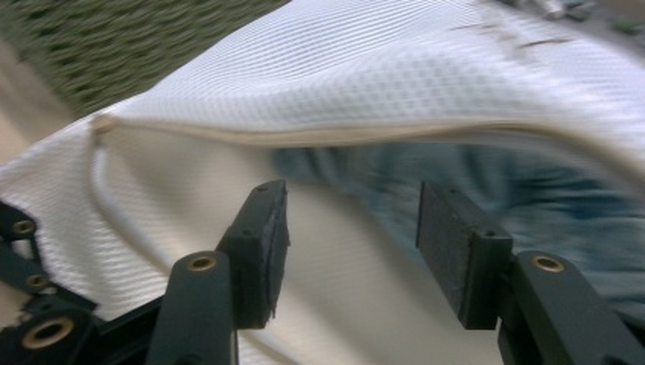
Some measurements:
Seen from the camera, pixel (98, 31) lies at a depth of 8.3 inches.
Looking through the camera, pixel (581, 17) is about 69.5 inches away.
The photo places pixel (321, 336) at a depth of 6.8 inches.
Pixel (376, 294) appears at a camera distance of 7.3 inches.
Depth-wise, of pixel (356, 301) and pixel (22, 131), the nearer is pixel (356, 301).
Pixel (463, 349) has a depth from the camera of 6.9 inches.
